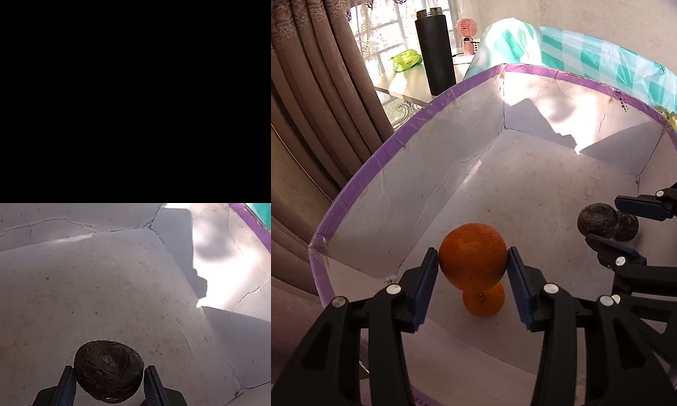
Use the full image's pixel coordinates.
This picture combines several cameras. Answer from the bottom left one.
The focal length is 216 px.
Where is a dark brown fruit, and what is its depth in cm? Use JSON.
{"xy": [108, 375], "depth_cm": 10.6}
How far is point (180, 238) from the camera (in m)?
0.234
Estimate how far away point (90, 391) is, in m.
0.108
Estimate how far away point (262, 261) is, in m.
0.155
